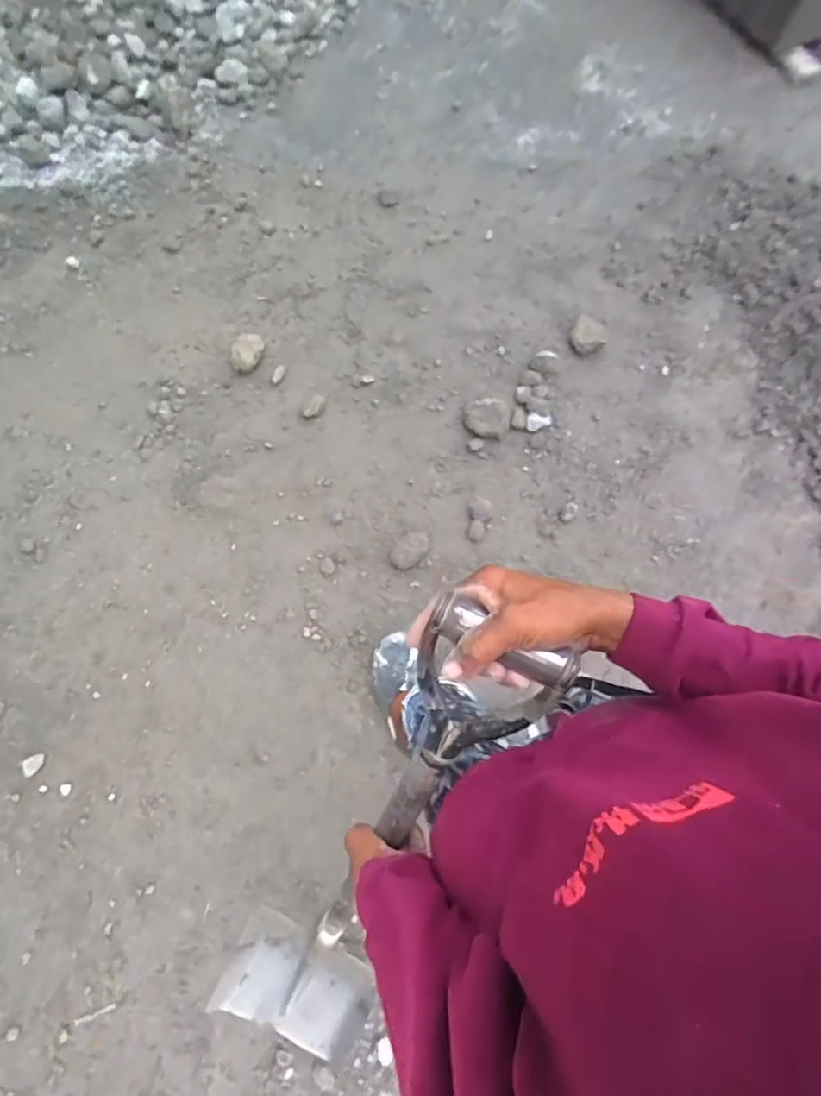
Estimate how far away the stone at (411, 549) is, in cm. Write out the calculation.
Edge pixels: (425, 532), (394, 569)
Actual size ≈ 12.0 cm
Apparent size = sqrt((425 - 394)^2 + (569 - 532)^2) = 48 px
Focal length ≈ 560 px
Depth = focal length * actual size / apparent size = 560 * 12.0 / 48 = 140.0 cm
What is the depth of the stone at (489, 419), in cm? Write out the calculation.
Edge pixels: (461, 418), (510, 418)
Actual size ≈ 13.2 cm
Apparent size = 510 - 461 = 49 px
Depth = focal length * actual size / apparent size = 560 * 13.2 / 49 = 150.9 cm
